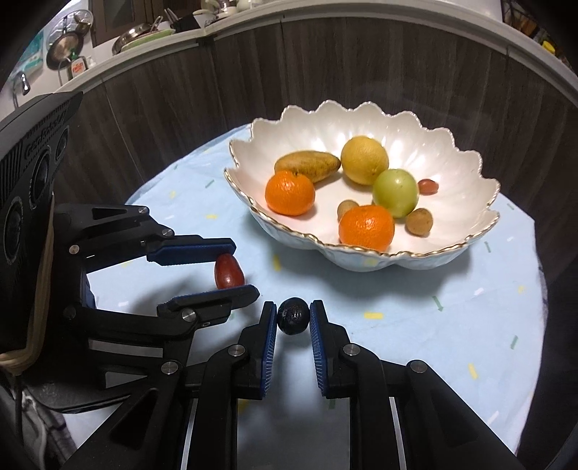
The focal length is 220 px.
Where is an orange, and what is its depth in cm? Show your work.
Pixel: (289, 193)
Edges: (265, 187), (314, 200)
Apparent size = √((314 - 265)² + (200 - 187)²) = 51 px
True size ≈ 4.7 cm
Depth = focal length · true size / apparent size = 220 · 4.7 / 51 = 20.3 cm
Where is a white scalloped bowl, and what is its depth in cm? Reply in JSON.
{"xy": [460, 209], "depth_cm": 18.0}
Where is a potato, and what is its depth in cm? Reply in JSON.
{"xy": [311, 163], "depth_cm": 22.3}
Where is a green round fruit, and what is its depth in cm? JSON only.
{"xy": [396, 191], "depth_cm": 18.4}
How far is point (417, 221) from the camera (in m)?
0.18
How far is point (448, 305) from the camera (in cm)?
14.9
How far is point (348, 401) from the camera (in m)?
0.12
